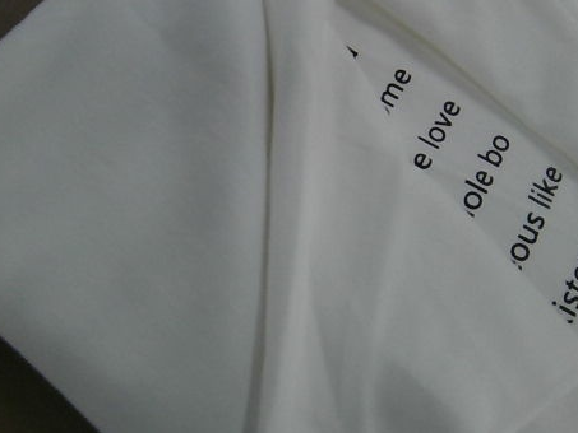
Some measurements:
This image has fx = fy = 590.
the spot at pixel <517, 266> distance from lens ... 9 inches
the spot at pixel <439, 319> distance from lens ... 7 inches
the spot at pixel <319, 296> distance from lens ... 7 inches
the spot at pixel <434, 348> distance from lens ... 7 inches
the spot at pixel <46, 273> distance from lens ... 6 inches
